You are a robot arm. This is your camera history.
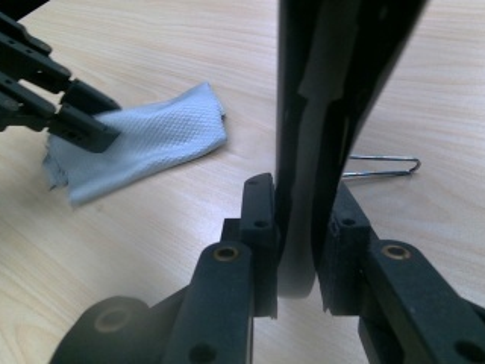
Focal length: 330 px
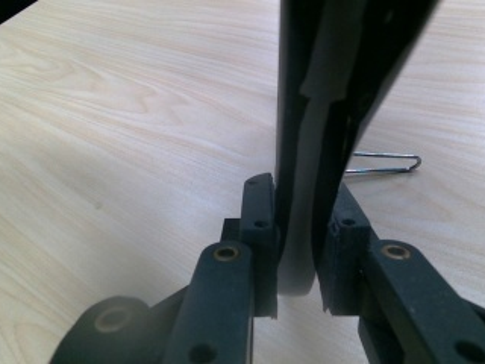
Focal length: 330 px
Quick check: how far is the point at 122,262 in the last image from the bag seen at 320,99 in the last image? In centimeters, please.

Around 18.5 cm.

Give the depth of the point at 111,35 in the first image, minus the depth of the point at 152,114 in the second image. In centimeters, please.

11.5 cm.

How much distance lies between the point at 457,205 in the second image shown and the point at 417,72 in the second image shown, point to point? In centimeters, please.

Around 11.6 cm.

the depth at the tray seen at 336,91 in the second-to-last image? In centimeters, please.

Around 5.0 cm.

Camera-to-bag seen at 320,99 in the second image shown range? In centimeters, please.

Around 5.3 cm.

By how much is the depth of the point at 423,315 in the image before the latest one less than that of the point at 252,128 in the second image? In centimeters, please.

19.4 cm.

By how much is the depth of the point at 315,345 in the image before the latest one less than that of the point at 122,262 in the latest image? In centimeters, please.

5.3 cm.

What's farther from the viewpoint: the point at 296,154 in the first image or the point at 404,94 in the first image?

The point at 404,94 in the first image.

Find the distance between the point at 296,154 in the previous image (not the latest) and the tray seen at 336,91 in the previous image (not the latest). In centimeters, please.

Around 1.5 cm.

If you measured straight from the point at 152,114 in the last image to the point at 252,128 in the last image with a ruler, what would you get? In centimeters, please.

Around 9.3 cm.

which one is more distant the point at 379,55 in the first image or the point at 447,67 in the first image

The point at 447,67 in the first image.

